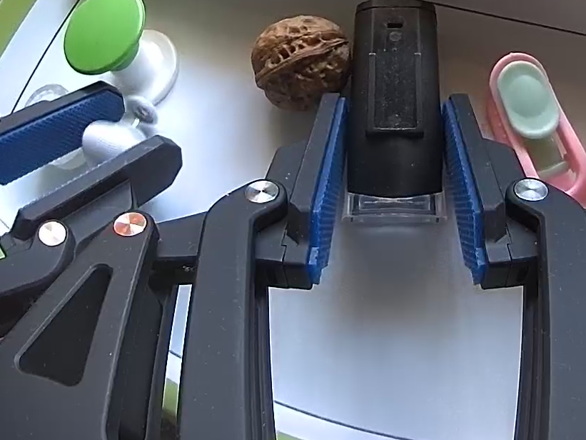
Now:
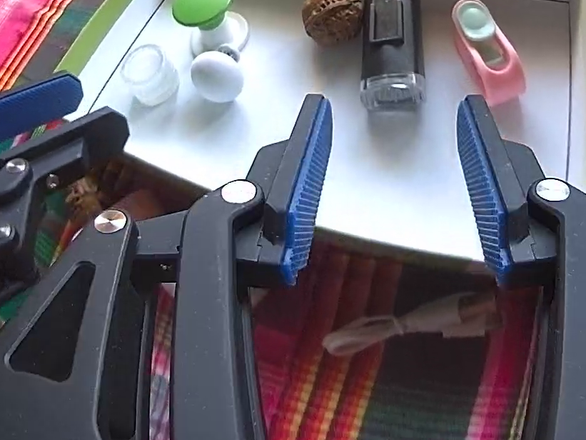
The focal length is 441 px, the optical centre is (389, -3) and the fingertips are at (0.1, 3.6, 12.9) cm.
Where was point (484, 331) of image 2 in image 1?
out of view
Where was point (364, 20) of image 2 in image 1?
[352, 77]
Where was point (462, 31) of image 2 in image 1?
[505, 113]
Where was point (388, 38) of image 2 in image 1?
[399, 128]
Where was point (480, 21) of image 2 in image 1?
[537, 101]
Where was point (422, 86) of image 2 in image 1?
[441, 209]
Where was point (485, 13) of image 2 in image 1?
[543, 84]
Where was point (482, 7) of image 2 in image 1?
[540, 73]
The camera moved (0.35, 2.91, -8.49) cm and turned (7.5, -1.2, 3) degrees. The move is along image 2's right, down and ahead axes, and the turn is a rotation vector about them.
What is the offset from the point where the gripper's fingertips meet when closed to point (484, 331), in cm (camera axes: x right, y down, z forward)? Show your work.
In image 1: out of view, so can't triangulate
Estimated depth ~ 12.0 cm
Right of the camera ~ 3.3 cm
Down from the camera ~ 11.8 cm
From the fingertips = (right, down, depth) - fingertips = (3.3, 11.8, 12.0) - (0.1, 3.6, 12.9) = (3.2, 8.2, -0.9) cm
Between the fingers? no
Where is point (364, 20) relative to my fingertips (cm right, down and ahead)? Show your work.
In image 1: (352, 77)
Lens distortion: small
Without the rotation = (352, 77) rotated by (-7.5, 1.2, -3) degrees = (366, 140)
Shift in y = 140 - 20 = 120 px
Pixels from centre = 140 - (-3) = 143 px
Depth = (focal length * move down - pixels from centre * move ahead) / shift = (441 * 2.91 - 143 * (-8.49)) / 120 = (1283.31 - (-1214.07)) / 120 = 2497.38 / 120 = 20.8 cm
Right of the camera = (x - centre x) * depth / focal length = (364 - 389) * 20.8 / 441 = -1.2 cm
Down from the camera = (y - centre y) * depth / focal length = (20 - (-3)) * 20.8 / 441 = 1.1 cm
From the fingertips = (right, down, depth) - fingertips = (-1.2, 1.1, 20.8) - (0.1, 3.6, 12.9) = (-1.3, -2.5, 7.9) cm
Between the fingers? no
